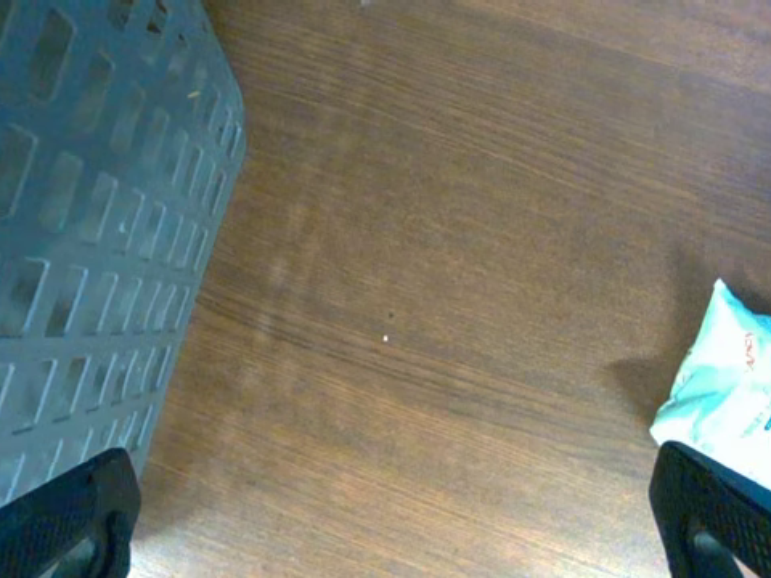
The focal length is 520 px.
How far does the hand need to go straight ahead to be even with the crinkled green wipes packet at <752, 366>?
In the pointing direction, the distance still to close between the jaws and the crinkled green wipes packet at <752, 366> is 18.3cm.
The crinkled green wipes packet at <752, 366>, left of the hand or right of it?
With the gripper as reference, the crinkled green wipes packet at <752, 366> sits to the right.
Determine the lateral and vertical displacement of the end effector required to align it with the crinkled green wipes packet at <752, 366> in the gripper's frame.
The alignment correction needed for the crinkled green wipes packet at <752, 366> in the gripper's own frame is 20.8cm to the right and 10.2cm down.
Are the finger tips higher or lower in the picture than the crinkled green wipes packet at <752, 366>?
In the picture, the finger tips appear lower than the crinkled green wipes packet at <752, 366>.
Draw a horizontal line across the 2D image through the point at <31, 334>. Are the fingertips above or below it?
The fingertips appear below the point at <31, 334> in the 2D image.
